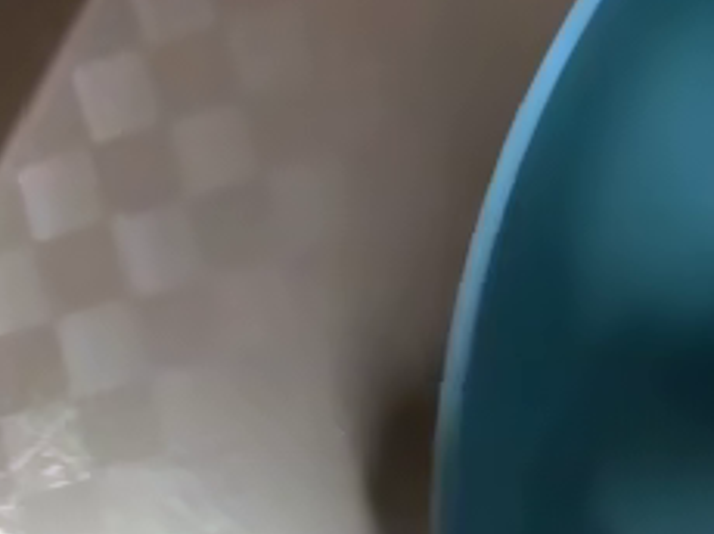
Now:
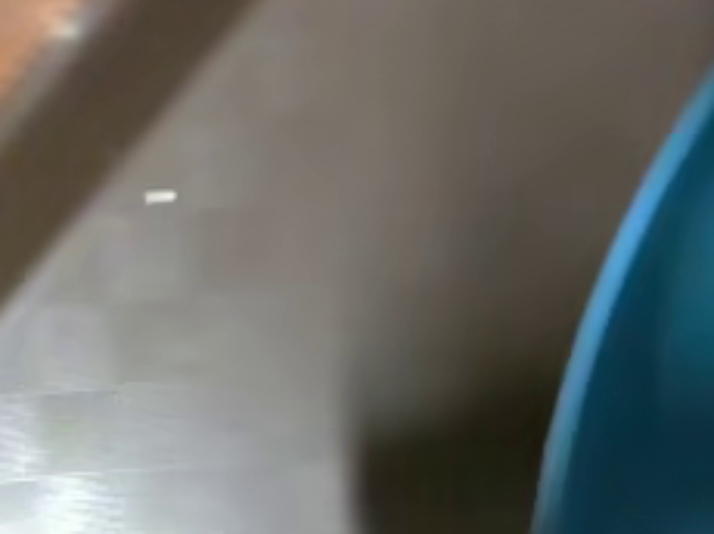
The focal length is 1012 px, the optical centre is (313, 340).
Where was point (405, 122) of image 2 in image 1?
[163, 221]
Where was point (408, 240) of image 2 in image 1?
[184, 329]
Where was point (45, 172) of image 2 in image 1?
out of view
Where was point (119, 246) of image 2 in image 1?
out of view
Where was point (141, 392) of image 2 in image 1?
out of view
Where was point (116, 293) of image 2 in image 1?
out of view
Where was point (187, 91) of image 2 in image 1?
out of view
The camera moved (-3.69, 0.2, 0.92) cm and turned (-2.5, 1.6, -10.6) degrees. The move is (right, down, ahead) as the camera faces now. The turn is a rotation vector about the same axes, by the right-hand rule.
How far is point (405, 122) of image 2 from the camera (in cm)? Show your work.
In image 1: (163, 221)
Lens distortion: small
Corrected for the turn = (163, 221) rotated by (2.5, -1.6, 10.6) degrees = (162, 147)
Shift in x = 162 - 405 = -243 px
Pixels from centre = 162 - 313 = -151 px
Depth = (focal length × move right - pixels from centre × move ahead) / shift = (1012 × (-3.69) - (-151) × 0.92) / (-243) = (-3734.28 - (-138.92)) / (-243) = -3595.36 / (-243) = 14.8 cm
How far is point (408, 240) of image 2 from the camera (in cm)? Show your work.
In image 1: (184, 329)
Lens distortion: small
Corrected for the turn = (184, 329) rotated by (2.5, -1.6, 10.6) degrees = (163, 259)
Shift in x = 163 - 408 = -245 px
Pixels from centre = 163 - 313 = -150 px
Depth = (focal length × move right - pixels from centre × move ahead) / shift = (1012 × (-3.69) - (-150) × 0.92) / (-245) = (-3734.28 - (-138)) / (-245) = -3596.28 / (-245) = 14.7 cm
